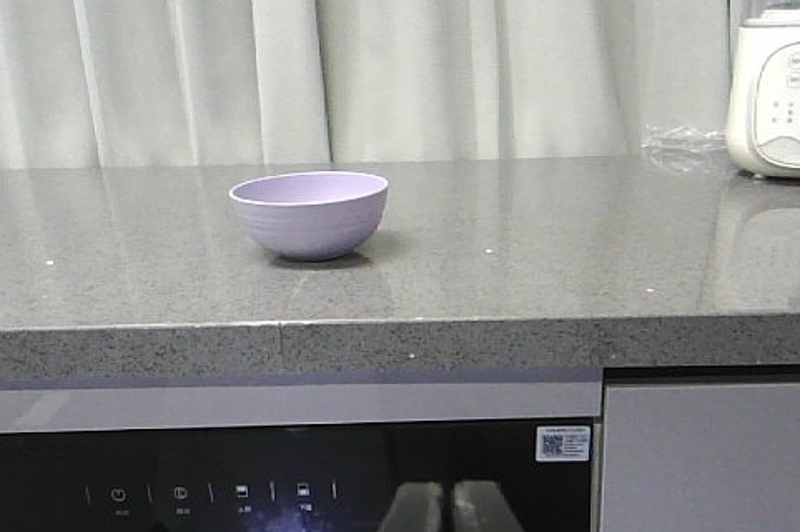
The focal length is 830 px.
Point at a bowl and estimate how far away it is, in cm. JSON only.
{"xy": [305, 215], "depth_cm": 64.8}
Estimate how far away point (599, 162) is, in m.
1.103
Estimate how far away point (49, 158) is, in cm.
117.9
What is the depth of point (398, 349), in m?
0.572
